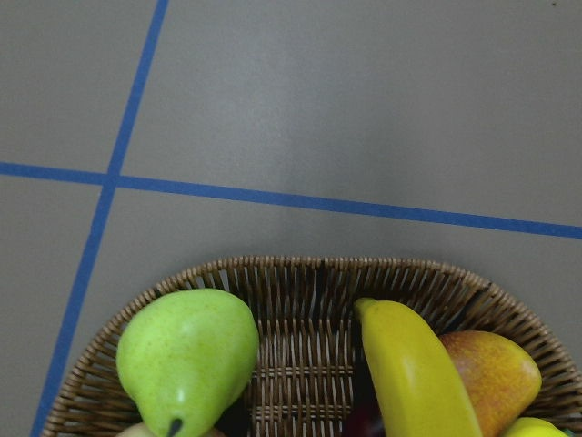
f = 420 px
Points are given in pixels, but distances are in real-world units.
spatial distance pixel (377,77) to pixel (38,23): 30.8 cm
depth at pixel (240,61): 37.3 cm
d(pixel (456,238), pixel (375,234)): 6.4 cm
